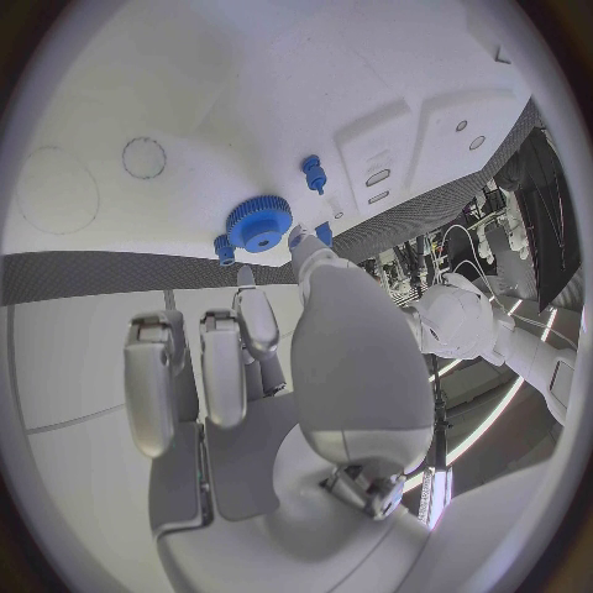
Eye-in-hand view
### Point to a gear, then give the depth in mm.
(260, 225), 134 millimeters

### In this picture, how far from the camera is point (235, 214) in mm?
125 millimeters.

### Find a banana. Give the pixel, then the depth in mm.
This image doesn't seem to have a banana in it.

